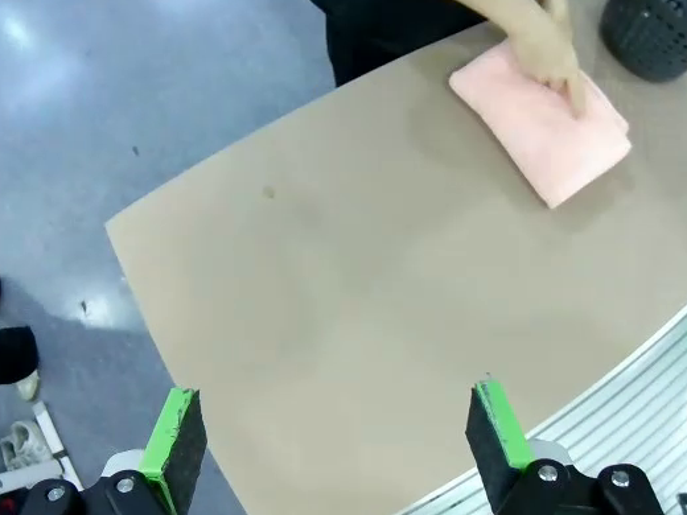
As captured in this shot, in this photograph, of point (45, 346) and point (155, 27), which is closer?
point (45, 346)

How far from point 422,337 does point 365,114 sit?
0.353 meters

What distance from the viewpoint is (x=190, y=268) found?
69.0cm

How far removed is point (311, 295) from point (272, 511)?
0.320 m

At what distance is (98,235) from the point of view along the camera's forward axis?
5.370ft

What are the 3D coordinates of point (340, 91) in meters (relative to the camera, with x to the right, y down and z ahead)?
(-0.005, -0.268, 0.744)

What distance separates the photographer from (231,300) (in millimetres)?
678

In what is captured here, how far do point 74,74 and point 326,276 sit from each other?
6.031 ft

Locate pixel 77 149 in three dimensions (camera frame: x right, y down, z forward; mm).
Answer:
(-1085, -443, 1722)

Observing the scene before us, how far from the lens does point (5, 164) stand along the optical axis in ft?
5.668

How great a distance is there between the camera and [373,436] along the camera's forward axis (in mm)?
633

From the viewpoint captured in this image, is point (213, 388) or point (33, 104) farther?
point (33, 104)

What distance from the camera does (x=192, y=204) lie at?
2.335 feet

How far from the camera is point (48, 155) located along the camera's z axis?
1.725m

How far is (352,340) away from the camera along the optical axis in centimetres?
66.1

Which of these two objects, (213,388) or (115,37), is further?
(115,37)

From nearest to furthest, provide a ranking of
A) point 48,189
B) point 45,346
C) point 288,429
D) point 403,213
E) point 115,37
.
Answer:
point 288,429 → point 403,213 → point 45,346 → point 48,189 → point 115,37

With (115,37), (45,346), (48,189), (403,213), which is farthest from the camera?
(115,37)

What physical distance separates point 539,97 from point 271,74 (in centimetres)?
131.0

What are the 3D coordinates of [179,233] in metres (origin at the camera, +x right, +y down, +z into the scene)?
(-0.251, -0.038, 0.703)

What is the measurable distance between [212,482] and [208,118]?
4.304ft

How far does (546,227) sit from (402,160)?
243mm

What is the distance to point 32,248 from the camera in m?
1.636
